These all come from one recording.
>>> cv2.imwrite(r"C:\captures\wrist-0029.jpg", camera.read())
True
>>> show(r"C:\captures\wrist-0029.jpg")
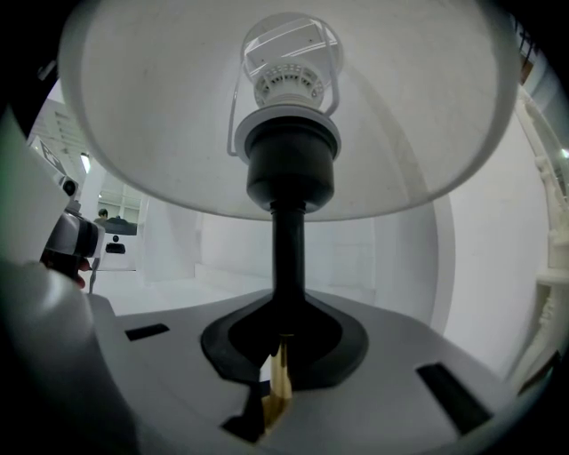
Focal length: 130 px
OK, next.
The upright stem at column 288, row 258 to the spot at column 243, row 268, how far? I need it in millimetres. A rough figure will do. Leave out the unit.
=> 379
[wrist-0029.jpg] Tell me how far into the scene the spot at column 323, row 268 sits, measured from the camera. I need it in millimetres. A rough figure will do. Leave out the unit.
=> 309
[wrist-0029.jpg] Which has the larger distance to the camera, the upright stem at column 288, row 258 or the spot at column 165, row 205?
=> spot at column 165, row 205
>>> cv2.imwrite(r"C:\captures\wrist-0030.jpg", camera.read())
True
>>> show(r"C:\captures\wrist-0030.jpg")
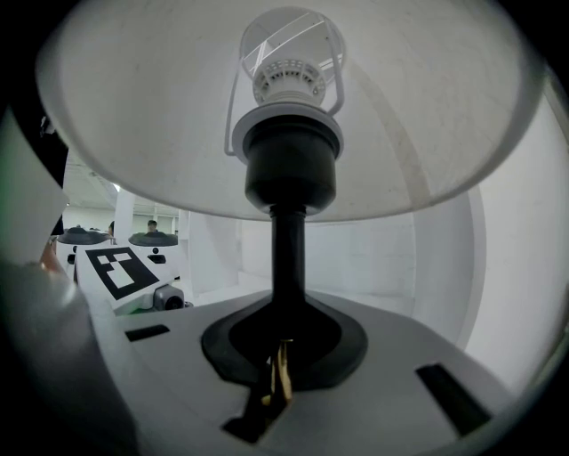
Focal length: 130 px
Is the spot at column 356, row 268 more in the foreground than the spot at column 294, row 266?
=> no
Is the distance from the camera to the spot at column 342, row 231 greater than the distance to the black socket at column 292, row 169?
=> yes
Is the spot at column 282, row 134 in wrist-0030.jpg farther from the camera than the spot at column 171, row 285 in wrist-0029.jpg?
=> no
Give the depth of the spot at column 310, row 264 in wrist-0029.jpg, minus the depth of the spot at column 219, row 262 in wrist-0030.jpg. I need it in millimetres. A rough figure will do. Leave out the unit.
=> -212
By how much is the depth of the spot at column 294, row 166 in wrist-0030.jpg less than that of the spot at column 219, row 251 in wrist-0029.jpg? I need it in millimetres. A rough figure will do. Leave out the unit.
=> 398
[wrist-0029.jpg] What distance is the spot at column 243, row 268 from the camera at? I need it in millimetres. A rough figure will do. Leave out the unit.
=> 414
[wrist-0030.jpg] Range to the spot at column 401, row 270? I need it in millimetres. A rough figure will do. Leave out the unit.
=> 249
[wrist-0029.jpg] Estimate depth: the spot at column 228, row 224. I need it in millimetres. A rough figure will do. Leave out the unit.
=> 470
